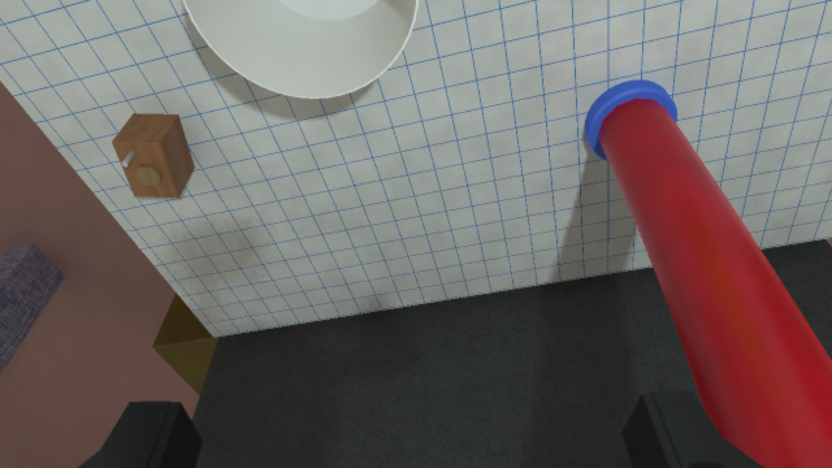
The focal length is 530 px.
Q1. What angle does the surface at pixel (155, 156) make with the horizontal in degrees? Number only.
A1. 1

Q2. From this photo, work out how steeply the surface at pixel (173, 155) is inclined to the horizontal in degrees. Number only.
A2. 90

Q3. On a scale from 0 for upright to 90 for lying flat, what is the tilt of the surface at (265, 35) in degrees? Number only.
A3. 7

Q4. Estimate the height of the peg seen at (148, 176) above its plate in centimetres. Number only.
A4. 0.7

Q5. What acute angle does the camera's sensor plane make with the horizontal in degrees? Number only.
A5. 42

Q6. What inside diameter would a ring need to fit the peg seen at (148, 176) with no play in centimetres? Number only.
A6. 2.4

